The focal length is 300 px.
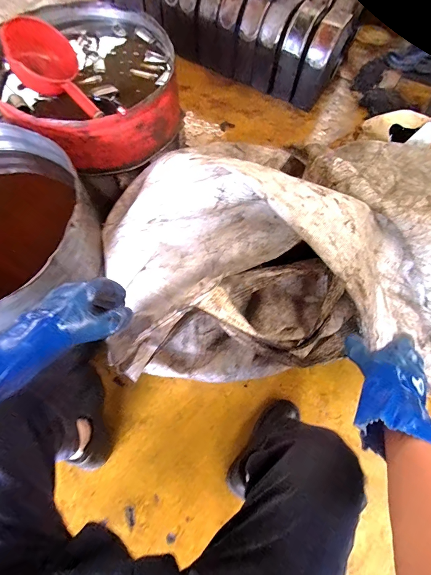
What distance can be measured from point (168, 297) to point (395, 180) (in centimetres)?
69.6

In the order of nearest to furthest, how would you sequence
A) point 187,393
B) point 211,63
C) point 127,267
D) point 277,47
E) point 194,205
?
point 194,205 < point 127,267 < point 187,393 < point 277,47 < point 211,63

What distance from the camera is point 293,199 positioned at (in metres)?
0.582

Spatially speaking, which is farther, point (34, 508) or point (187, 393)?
point (187, 393)

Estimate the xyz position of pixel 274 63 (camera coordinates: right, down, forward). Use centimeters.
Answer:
(22.2, -84.9, 114.7)

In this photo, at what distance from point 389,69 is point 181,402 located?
5.175ft

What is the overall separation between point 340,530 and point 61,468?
2.159ft

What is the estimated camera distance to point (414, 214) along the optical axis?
2.178ft

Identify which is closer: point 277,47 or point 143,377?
point 143,377

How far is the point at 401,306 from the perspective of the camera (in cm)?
77.6

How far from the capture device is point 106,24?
875mm

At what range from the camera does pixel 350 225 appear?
2.032 feet

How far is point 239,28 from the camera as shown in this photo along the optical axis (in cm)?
109.3

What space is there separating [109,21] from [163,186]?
2.050 ft

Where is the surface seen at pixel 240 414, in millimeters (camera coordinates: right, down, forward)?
(66, 342, 814)

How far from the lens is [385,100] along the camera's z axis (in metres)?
1.226

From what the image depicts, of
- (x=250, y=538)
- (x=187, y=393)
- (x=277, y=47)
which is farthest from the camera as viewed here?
(x=277, y=47)

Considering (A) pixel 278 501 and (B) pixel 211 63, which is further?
(B) pixel 211 63

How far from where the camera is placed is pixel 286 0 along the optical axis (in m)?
1.046

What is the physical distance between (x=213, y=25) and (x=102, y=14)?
0.476 metres

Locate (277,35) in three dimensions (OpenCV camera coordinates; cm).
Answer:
(22.1, -89.7, 108.0)

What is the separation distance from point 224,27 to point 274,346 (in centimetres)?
117.5

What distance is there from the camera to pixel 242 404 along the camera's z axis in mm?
824
